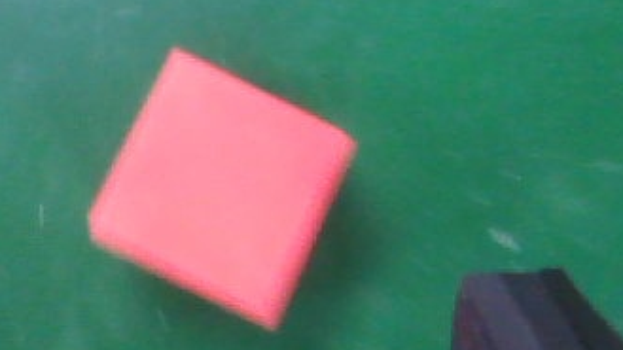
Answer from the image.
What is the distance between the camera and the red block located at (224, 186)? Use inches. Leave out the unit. 6.7
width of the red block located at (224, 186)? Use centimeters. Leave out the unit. 4.0
